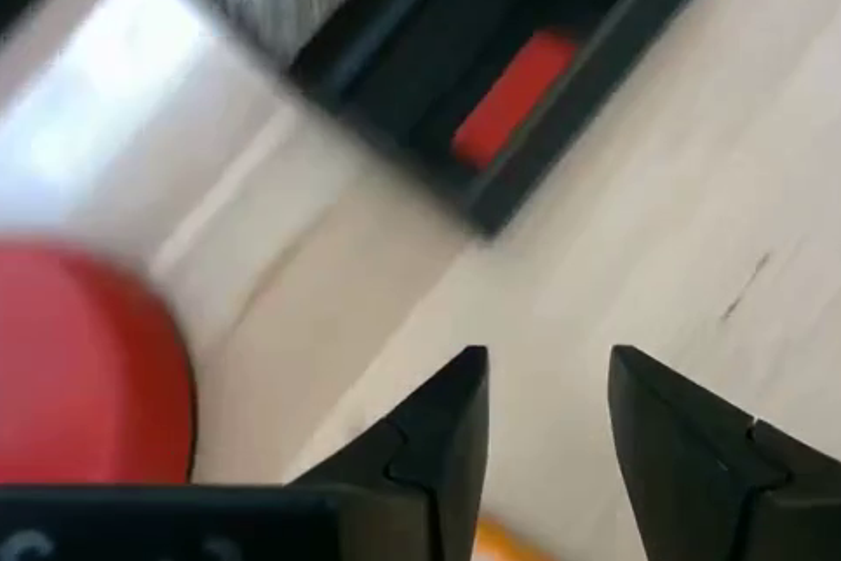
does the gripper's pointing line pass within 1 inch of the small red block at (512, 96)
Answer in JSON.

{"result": false}

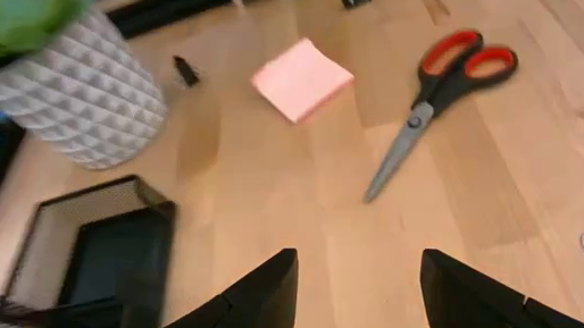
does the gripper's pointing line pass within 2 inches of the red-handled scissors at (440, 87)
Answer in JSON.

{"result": false}

